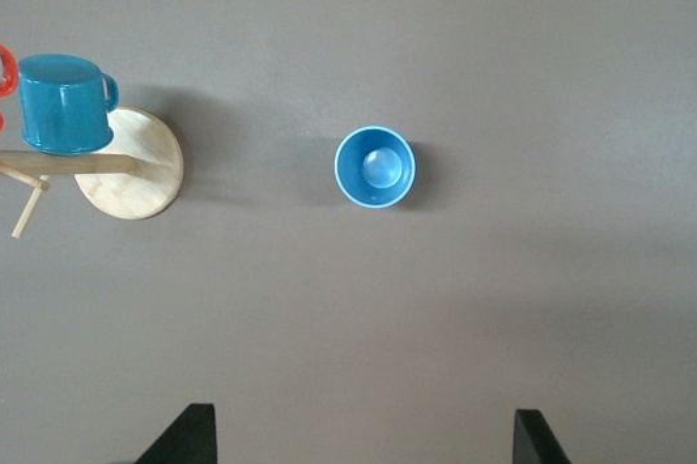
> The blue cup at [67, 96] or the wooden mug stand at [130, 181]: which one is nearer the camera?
The blue cup, I think.
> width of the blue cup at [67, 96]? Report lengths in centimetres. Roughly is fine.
Just about 8 centimetres.
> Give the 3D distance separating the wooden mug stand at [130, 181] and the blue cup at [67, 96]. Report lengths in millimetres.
My estimate is 167 millimetres.
